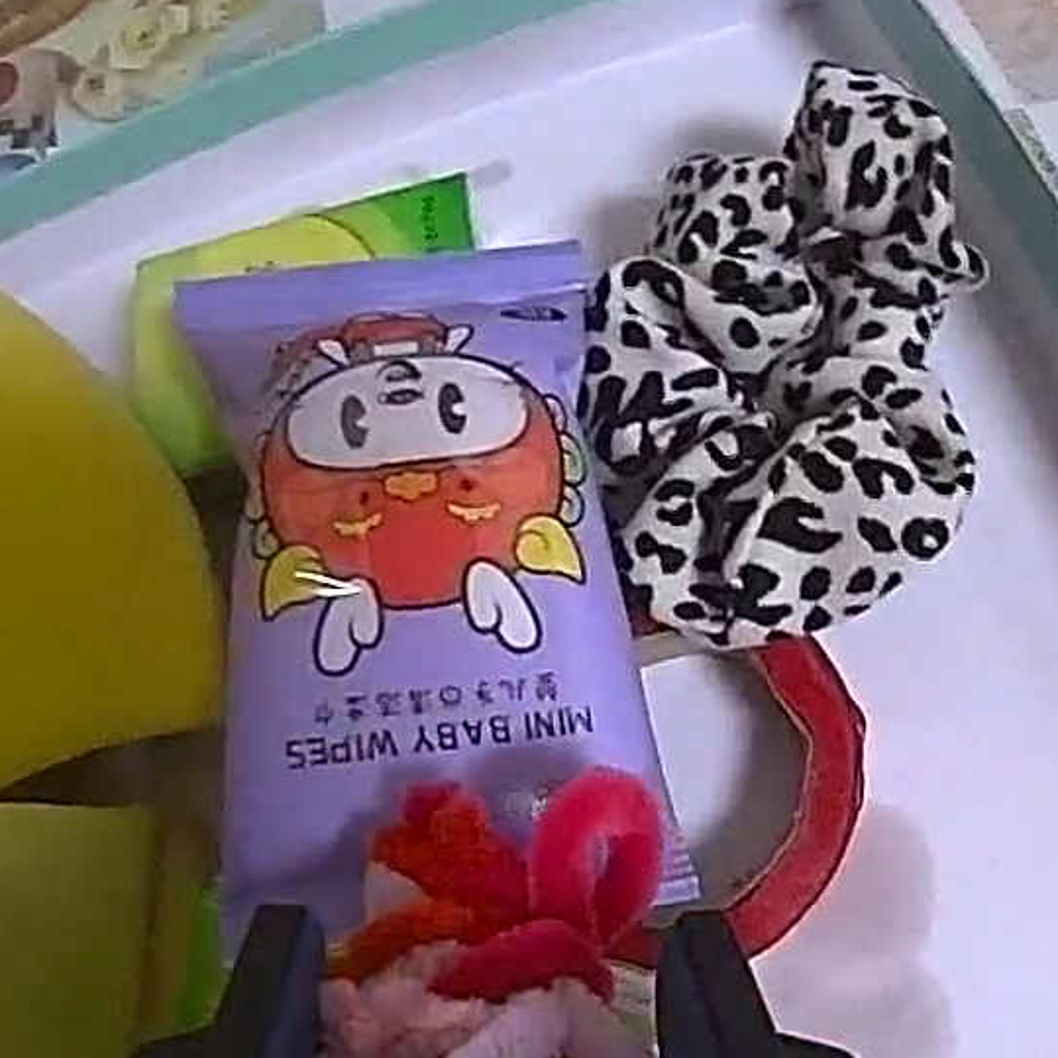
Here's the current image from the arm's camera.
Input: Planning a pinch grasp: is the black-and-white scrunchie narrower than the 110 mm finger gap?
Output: yes
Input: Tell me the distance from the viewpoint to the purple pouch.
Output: 151 mm
